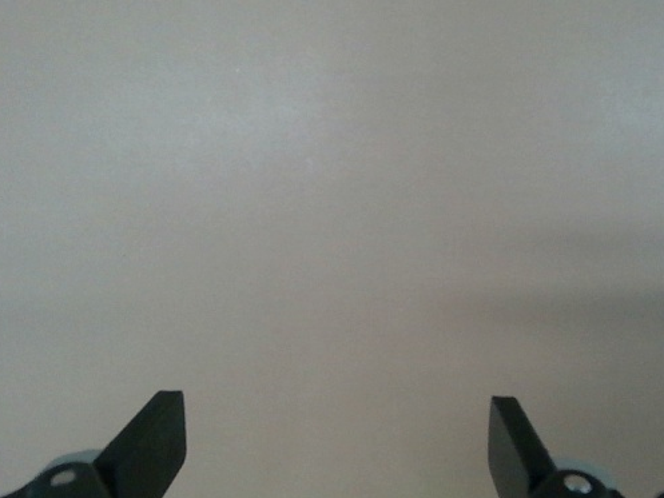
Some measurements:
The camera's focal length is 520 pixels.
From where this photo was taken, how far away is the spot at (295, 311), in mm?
656 mm
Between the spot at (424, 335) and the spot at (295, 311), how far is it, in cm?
16.2 cm
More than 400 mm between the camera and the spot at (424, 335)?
yes
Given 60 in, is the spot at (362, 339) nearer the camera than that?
yes
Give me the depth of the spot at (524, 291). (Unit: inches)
24.1 in
